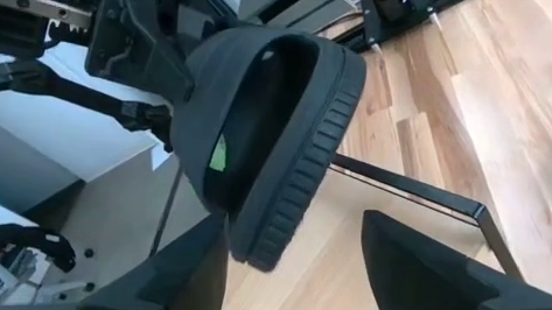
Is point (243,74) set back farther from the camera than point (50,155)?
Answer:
no
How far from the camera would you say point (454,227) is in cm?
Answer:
26.1 cm
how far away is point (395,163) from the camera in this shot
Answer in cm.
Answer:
52.6 cm
